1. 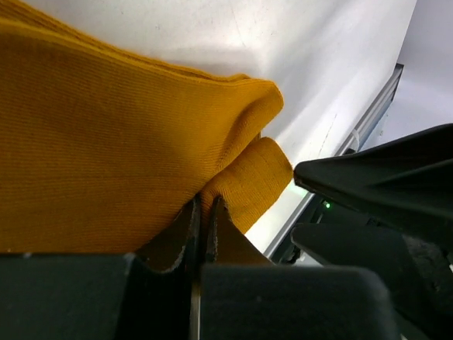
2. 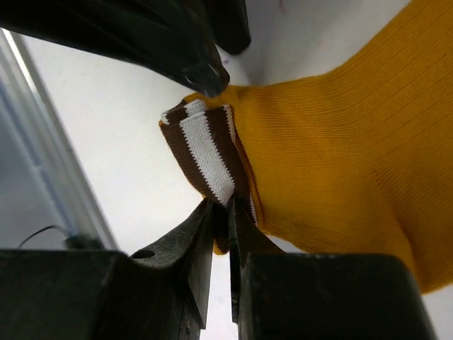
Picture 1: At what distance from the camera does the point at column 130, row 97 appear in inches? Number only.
3.5
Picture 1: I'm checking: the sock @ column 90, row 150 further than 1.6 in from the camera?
Yes
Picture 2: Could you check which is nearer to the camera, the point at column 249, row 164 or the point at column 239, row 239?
point at column 239, row 239
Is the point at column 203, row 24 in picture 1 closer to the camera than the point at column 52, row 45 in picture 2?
Yes
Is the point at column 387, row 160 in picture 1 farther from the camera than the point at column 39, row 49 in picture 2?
No
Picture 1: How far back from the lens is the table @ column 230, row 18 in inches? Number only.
4.8
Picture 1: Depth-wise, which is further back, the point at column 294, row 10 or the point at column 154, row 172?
point at column 294, row 10
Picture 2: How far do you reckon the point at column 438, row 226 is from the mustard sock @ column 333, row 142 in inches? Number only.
2.0
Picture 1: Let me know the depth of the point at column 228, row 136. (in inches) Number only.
5.7
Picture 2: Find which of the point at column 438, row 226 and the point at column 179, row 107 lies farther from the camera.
point at column 179, row 107
